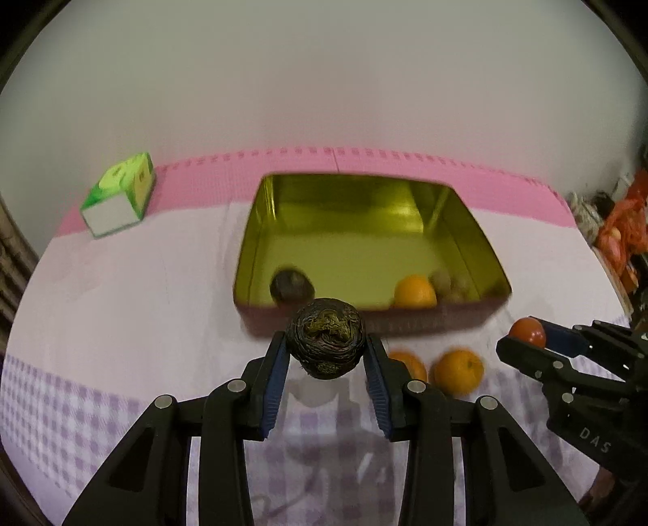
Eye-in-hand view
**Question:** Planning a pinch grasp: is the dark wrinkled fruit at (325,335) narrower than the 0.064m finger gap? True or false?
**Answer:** true

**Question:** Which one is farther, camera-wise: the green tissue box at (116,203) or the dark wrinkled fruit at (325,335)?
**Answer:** It would be the green tissue box.

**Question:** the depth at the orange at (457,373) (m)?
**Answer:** Around 0.156m.

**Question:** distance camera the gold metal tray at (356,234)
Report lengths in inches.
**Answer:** Somewhere near 11.0in.

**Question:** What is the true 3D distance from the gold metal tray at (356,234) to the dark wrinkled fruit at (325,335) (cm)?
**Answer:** ~19.1cm

